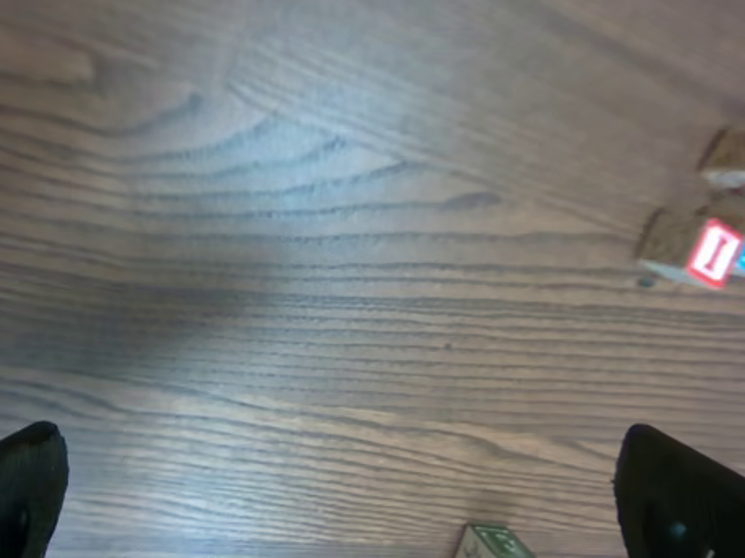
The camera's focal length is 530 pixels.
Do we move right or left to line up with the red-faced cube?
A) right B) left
A) right

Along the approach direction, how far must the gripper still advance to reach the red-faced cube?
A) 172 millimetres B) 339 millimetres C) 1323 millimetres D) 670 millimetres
A) 172 millimetres

